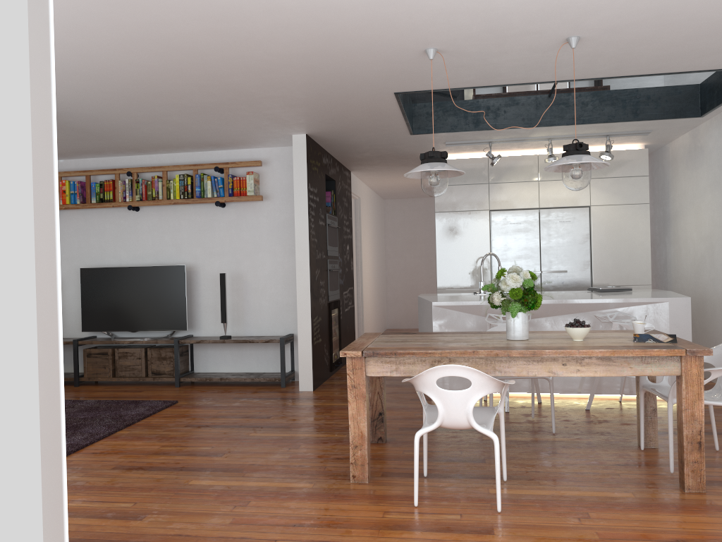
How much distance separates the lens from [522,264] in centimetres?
726

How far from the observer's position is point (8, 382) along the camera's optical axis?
167 centimetres

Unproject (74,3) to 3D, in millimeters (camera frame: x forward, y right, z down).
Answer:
(3033, -1390, -1298)

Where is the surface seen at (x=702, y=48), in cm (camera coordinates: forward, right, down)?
(393, 215, -140)

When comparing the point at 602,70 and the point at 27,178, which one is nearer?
the point at 27,178

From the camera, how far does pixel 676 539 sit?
2649mm

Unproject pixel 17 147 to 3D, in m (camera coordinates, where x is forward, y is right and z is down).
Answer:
(1.66, -0.91, -0.33)

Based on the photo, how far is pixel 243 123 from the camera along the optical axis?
558 centimetres

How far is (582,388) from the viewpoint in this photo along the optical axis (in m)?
5.37

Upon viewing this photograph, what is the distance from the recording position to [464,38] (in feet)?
12.0

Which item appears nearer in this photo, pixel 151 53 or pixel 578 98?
pixel 151 53

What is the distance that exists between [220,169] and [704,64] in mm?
4577

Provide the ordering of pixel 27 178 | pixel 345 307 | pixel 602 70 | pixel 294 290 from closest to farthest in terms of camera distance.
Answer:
pixel 27 178 → pixel 602 70 → pixel 294 290 → pixel 345 307

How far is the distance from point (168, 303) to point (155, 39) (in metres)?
3.69

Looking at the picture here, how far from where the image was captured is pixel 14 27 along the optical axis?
1.66 m

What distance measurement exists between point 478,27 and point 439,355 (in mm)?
1825

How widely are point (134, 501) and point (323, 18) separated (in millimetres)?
2718

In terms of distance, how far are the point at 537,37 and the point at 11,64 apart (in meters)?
2.92

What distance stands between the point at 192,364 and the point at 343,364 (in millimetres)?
1796

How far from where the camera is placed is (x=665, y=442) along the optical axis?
4.07m

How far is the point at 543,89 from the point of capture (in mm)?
5834

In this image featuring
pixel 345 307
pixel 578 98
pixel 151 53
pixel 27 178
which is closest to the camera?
pixel 27 178
